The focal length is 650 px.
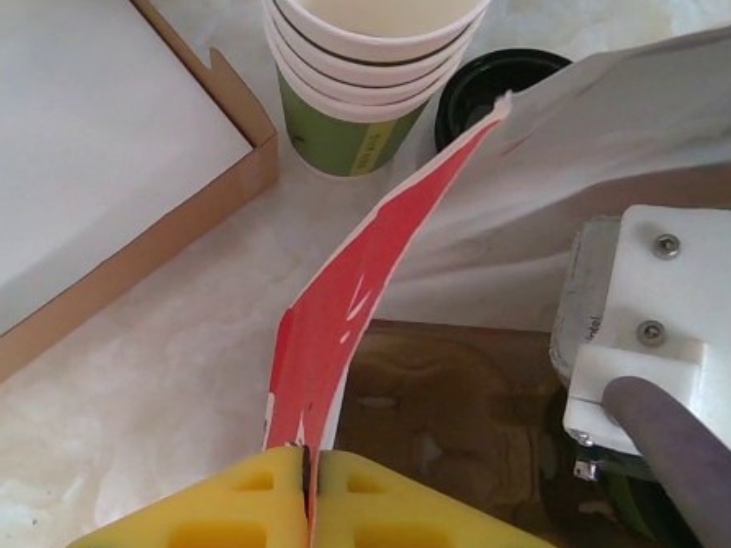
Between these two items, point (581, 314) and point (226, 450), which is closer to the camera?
point (581, 314)

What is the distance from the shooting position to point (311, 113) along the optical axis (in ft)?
0.909

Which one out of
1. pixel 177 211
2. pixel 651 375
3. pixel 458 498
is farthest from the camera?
pixel 458 498

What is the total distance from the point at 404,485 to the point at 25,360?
11.30 inches

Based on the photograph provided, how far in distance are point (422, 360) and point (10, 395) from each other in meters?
0.209

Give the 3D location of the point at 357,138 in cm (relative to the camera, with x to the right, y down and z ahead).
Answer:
(-0.4, -6.1, 28.9)

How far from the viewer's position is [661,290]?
0.140 m

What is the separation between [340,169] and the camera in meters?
0.341

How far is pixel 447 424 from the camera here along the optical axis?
31.7cm

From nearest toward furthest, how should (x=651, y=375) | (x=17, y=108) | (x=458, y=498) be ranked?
(x=651, y=375)
(x=458, y=498)
(x=17, y=108)

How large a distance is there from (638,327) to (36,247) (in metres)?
0.294

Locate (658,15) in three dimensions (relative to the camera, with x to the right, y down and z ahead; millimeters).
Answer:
(183, -163, 413)

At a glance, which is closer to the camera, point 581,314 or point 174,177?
point 581,314

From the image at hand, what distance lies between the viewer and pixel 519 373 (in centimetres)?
31.7

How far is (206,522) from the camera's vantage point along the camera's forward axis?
0.235 ft

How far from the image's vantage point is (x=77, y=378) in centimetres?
31.9

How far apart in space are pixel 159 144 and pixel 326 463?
296 mm

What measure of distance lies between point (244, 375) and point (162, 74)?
17.6cm

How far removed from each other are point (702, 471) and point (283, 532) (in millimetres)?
52

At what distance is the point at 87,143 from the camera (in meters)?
0.339

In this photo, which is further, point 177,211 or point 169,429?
point 169,429

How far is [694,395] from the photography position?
5.00 inches

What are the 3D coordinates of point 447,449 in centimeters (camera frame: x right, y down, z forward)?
(3.8, 8.3, 31.5)
